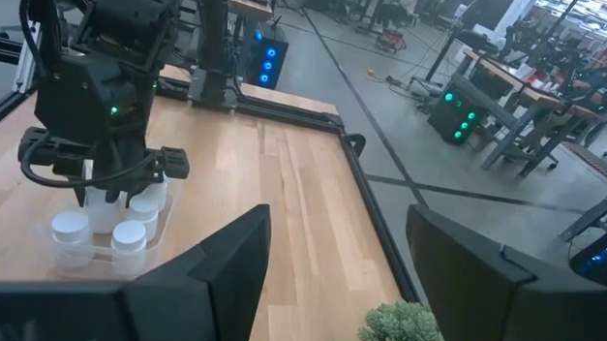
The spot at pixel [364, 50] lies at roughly 5.20 meters from the camera.
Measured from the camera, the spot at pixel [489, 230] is 2.49 meters away.
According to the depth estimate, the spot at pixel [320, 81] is 3.80 meters from the camera.
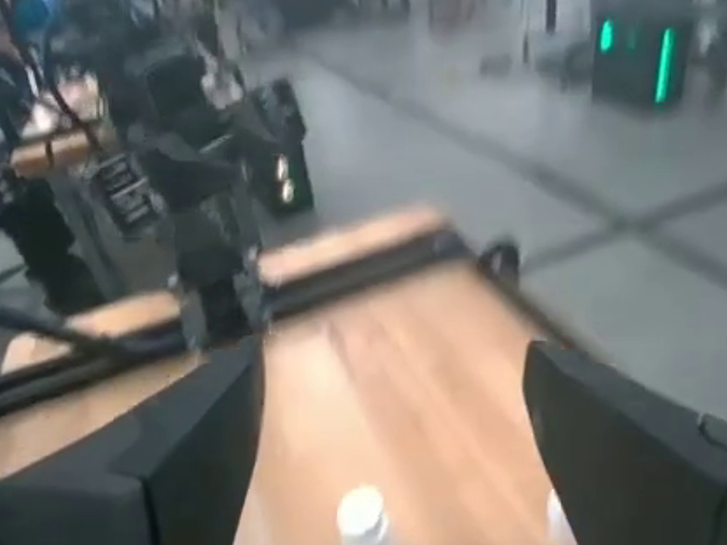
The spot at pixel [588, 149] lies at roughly 3.21 meters from the camera.
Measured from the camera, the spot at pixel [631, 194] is 2.73 meters away.
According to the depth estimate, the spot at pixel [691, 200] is 2.62 meters from the camera.
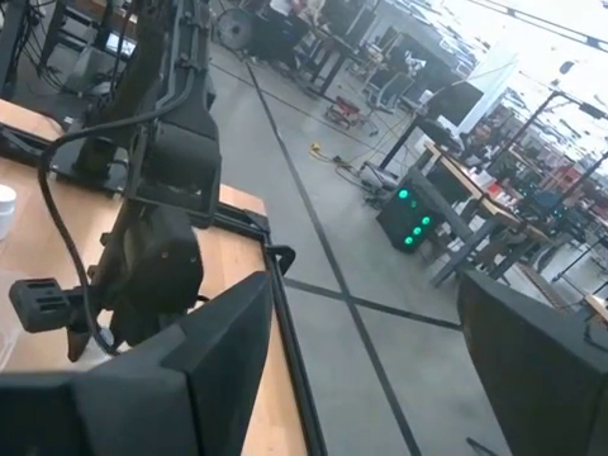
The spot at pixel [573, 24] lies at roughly 4.38 meters from the camera.
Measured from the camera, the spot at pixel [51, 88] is 2.36 meters away.
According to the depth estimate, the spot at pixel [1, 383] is 0.04 meters from the camera.
